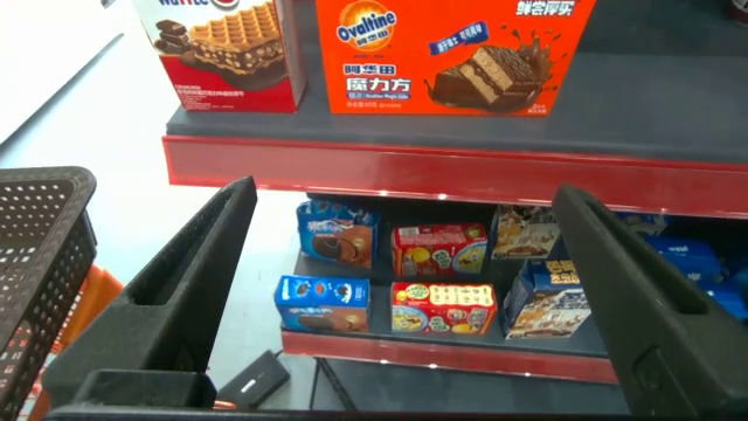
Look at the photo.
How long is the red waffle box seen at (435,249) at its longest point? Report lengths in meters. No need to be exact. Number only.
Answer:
0.13
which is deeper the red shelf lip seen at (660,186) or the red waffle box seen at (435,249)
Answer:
red waffle box
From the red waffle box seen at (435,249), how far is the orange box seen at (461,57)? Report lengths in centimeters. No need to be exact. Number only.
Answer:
35
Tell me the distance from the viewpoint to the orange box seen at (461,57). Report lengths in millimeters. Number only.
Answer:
242
